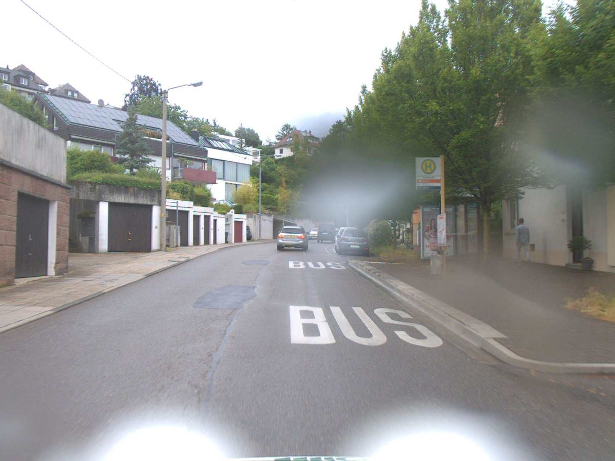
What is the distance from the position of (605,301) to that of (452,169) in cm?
883

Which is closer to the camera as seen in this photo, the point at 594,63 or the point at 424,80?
the point at 594,63

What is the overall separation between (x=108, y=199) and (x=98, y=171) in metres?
1.59

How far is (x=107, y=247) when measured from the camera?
29797mm

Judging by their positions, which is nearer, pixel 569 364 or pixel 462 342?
pixel 569 364

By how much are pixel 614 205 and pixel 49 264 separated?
16.2 m

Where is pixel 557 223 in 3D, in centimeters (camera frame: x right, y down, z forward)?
(878, -24, 2200)

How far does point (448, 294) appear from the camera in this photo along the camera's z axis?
13024 millimetres

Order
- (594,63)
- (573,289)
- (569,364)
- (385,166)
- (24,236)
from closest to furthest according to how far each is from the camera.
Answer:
(569,364), (594,63), (573,289), (24,236), (385,166)

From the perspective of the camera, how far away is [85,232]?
30.5 metres

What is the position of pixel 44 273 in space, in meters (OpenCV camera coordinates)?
(-7.31, 1.14, 17.05)

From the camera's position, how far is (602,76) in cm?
1033

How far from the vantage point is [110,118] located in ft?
201

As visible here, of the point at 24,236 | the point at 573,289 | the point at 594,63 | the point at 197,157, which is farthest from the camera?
the point at 197,157

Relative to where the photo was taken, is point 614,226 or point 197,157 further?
point 197,157

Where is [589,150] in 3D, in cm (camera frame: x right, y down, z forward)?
(484, -131, 1079)

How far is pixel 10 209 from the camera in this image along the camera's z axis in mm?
14522

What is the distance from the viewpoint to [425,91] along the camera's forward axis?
1694 centimetres

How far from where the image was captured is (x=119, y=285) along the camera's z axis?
48.8ft

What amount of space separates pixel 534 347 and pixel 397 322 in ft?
9.11

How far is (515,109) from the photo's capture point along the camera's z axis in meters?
16.1

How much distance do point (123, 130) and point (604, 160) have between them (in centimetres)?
4881

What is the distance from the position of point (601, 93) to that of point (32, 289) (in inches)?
471
